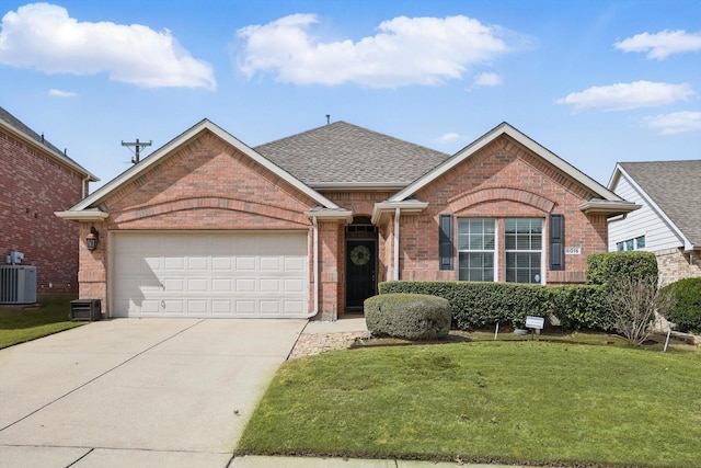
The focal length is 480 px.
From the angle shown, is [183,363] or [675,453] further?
[183,363]

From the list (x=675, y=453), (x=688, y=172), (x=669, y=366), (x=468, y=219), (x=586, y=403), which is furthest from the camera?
(x=688, y=172)

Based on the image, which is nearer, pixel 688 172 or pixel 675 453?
pixel 675 453

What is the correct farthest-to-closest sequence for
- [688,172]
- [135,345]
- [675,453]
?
[688,172] → [135,345] → [675,453]

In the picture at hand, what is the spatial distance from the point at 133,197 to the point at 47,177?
7.50 meters

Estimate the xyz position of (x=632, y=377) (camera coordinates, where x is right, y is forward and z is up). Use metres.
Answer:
(4.20, 7.18, -2.14)

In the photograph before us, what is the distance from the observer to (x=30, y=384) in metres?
7.05

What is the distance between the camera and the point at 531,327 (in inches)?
393

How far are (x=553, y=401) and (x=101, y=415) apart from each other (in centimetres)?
557

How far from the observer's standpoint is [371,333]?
10.2 meters

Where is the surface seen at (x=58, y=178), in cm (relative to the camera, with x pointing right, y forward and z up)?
(-1156, 1909, 221)

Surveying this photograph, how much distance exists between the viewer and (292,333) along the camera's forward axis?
10859 millimetres

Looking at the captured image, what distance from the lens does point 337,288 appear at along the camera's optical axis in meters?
13.3

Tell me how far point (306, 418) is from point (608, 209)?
10141 mm

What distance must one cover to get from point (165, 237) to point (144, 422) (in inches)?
335

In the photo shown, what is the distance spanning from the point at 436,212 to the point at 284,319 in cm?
497

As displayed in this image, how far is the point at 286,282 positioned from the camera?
43.3 feet

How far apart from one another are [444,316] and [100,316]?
919 cm

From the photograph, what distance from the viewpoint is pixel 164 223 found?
13227 millimetres

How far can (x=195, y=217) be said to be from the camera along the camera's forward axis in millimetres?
13195

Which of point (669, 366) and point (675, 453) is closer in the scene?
point (675, 453)

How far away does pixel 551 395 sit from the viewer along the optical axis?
6.29 metres

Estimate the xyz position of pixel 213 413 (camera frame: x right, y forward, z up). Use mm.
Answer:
(-1681, 5898, -2197)
